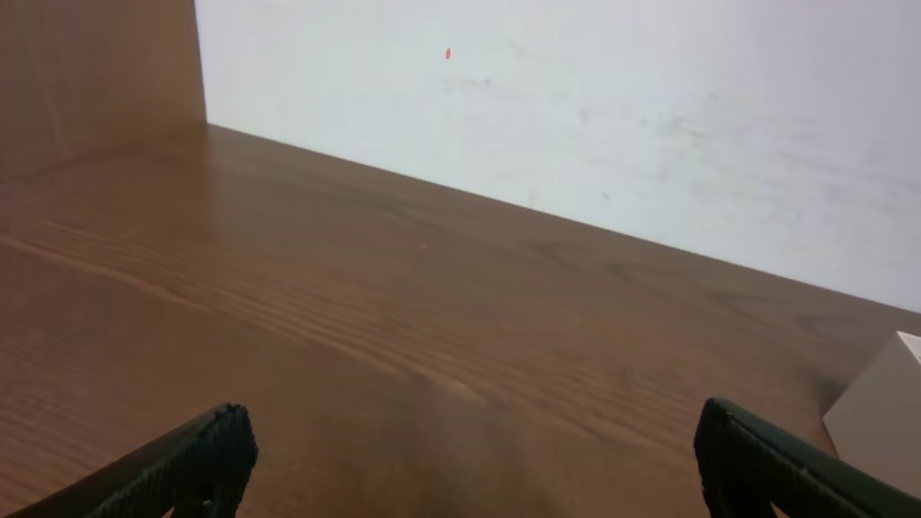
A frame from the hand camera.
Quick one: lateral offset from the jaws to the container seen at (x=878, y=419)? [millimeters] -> right by 273 millimeters
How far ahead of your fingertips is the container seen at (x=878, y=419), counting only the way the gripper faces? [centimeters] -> about 15.7 centimeters
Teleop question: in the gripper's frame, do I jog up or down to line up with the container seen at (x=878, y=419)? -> down
